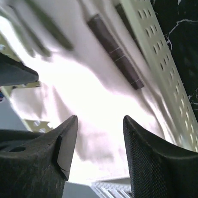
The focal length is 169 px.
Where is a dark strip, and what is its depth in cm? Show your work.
Location: (114, 54)
Edges: (92, 17), (139, 88)
Apparent span = sqrt((139 - 92)^2 + (88 - 17)^2) = 85 px
Real span ≈ 7.3 cm
Depth = focal length * real span / apparent span = 169 * 7.3 / 85 = 14.5 cm
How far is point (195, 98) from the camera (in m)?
0.19
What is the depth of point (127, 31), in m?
0.14
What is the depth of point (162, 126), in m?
0.17
